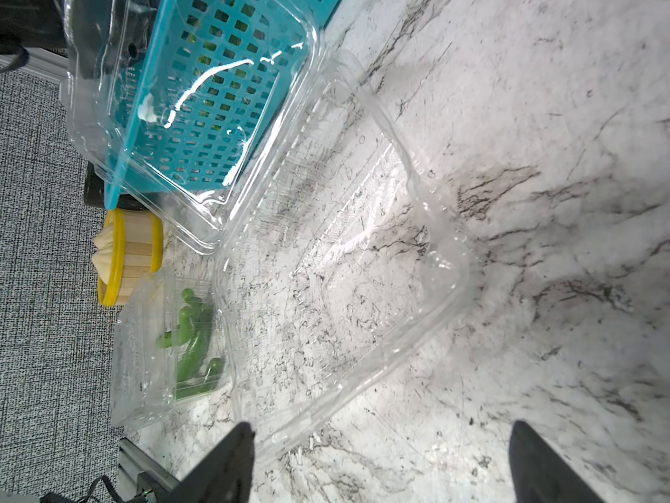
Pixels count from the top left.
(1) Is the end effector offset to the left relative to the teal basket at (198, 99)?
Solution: No
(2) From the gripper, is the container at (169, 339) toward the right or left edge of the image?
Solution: Left
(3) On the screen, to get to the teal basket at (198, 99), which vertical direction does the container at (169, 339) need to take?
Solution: Up
